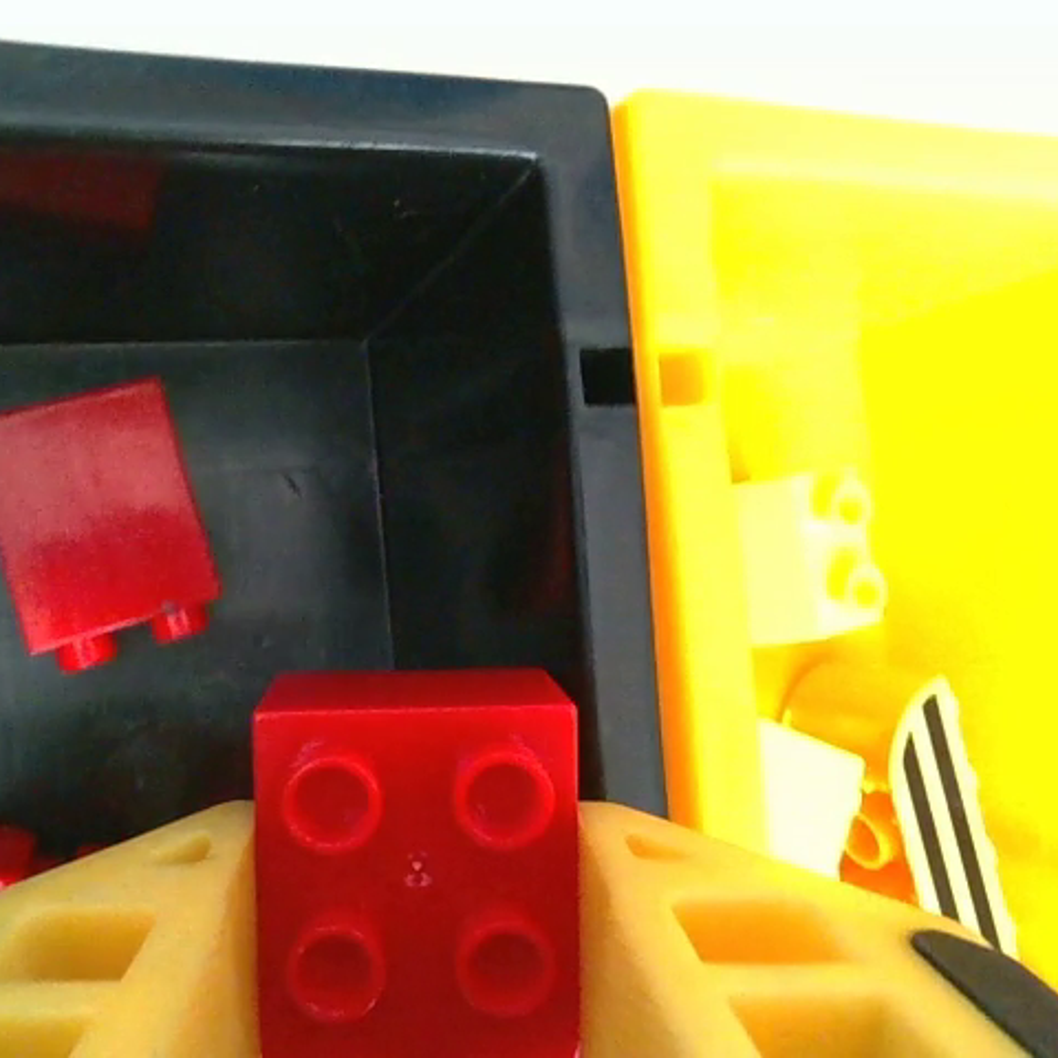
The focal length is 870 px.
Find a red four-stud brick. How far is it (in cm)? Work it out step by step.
Position in the image: (411, 849)
Opposite edges: (256, 868), (578, 862)
Size in the image = √((578 - 256)² + (868 - 862)²) = 322 px
Real size ≈ 3.0 cm
Depth = focal length × real size / size in the image = 870 × 3.0 / 322 = 8.1 cm
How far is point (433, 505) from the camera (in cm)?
14.3
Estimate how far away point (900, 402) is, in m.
0.20
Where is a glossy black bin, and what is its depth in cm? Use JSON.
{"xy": [137, 109], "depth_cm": 8.7}
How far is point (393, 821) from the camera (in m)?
0.08
